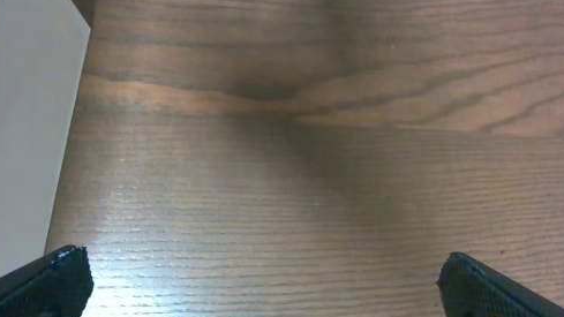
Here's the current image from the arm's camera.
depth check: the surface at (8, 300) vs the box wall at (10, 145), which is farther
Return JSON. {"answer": "box wall at (10, 145)"}
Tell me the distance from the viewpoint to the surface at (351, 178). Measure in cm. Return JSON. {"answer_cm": 26.0}
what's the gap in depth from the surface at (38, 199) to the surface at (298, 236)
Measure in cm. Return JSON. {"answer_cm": 5.4}
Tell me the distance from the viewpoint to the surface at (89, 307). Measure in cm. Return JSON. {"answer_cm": 21.8}
